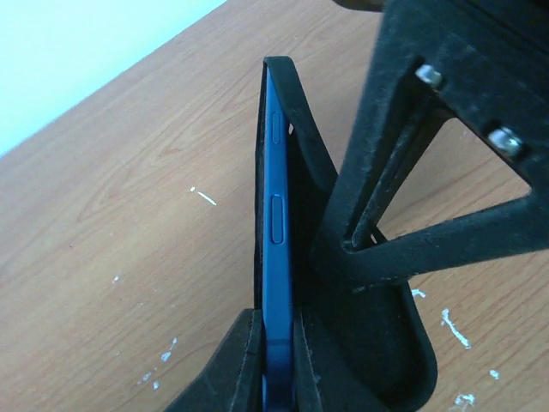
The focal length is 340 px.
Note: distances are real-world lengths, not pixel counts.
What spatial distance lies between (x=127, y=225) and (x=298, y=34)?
10.17 inches

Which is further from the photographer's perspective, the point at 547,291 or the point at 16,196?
the point at 16,196

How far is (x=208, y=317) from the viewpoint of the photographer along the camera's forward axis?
0.707ft

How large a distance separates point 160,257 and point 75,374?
3.73 inches

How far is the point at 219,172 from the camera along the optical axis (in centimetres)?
28.2

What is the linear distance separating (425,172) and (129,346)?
0.228 meters

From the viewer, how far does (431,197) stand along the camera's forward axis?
20.9 centimetres

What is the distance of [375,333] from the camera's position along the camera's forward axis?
107mm

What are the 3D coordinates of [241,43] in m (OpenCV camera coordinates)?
(-0.035, -0.187, 0.382)

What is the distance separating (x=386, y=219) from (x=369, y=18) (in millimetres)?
228

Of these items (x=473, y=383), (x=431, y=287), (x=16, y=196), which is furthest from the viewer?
(x=16, y=196)

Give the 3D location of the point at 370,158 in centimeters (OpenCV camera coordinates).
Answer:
(2.5, -1.2, 8.4)

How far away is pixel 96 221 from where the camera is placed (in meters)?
0.301

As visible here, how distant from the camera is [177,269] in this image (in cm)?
24.3

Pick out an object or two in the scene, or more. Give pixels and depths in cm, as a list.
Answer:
- blue phone [276, 223]: 9.3 cm

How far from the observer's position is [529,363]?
0.151 meters

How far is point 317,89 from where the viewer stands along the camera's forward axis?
29.7 cm

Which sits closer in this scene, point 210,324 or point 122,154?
point 210,324
